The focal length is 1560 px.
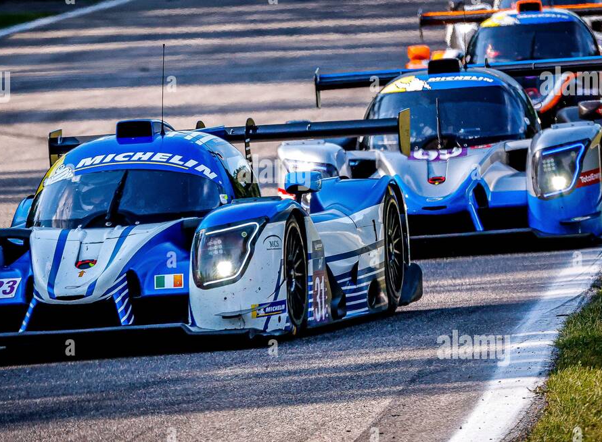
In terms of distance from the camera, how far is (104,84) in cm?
2441

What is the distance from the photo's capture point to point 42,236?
377 inches

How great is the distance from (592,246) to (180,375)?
4739 millimetres

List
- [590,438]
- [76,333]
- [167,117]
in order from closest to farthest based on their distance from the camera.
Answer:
1. [590,438]
2. [76,333]
3. [167,117]

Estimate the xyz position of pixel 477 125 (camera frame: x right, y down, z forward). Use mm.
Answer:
(1519, -822, 13434)

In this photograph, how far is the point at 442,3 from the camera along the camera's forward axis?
31.9m

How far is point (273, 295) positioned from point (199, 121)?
2.80m

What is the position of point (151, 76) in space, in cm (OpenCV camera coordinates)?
(-240, -233, 2513)

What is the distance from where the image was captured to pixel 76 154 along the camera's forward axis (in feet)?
34.4

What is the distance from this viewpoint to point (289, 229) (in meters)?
9.24

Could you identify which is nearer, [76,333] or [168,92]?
[76,333]

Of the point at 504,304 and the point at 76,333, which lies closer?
the point at 76,333

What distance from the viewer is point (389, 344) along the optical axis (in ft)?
31.0

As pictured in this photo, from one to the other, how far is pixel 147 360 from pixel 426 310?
2286mm

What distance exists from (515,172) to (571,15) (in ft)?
19.8

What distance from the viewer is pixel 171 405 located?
806 cm

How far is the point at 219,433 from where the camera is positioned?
748 cm

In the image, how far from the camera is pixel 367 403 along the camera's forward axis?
8.01 meters

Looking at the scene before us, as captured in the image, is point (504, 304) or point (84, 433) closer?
point (84, 433)

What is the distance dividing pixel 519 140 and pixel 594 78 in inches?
187

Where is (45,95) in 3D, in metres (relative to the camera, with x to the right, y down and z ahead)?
(-3.86, -1.90, 23.54)

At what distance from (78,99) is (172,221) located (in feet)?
45.2

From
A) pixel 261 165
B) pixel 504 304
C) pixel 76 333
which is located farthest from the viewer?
pixel 261 165
